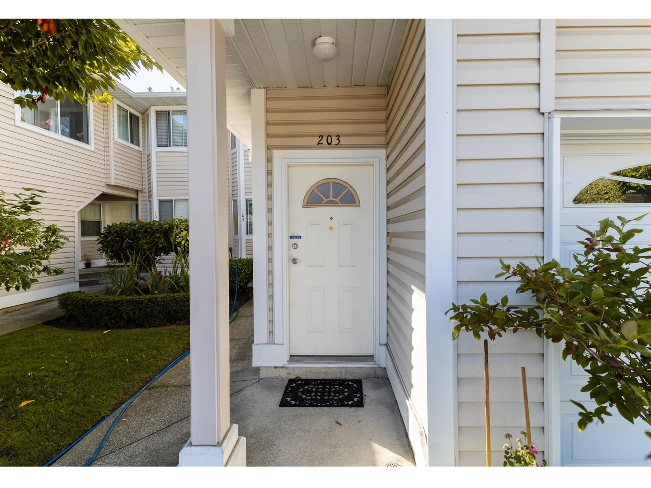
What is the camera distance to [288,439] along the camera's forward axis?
1.89 meters

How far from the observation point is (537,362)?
4.85ft

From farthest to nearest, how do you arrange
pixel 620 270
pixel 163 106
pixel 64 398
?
pixel 163 106 → pixel 64 398 → pixel 620 270

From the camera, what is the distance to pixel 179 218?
585 cm

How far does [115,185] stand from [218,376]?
7660 millimetres

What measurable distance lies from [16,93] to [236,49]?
6280 mm

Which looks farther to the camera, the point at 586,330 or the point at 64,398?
the point at 64,398

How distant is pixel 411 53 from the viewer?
5.83 ft

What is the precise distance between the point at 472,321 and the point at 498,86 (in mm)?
1142

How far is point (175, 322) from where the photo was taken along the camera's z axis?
4387mm

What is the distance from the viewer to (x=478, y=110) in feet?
4.81

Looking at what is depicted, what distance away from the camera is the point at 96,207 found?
25.1 ft

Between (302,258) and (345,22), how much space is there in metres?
1.83

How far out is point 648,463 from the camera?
1.46m

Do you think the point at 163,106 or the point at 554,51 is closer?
the point at 554,51

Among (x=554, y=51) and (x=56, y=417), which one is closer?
(x=554, y=51)

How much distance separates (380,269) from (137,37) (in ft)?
8.11

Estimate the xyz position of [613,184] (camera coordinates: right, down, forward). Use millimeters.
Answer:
(1514, -312, 1561)

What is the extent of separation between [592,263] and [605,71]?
997 millimetres

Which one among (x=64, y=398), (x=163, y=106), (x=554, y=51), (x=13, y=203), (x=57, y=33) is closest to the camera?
(x=554, y=51)

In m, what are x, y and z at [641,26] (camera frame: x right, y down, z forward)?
(1.55, -1.06, 1.45)

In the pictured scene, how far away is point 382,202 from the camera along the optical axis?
2700 millimetres

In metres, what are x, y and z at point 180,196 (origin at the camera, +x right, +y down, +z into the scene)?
(-3.94, -1.28, 8.08)
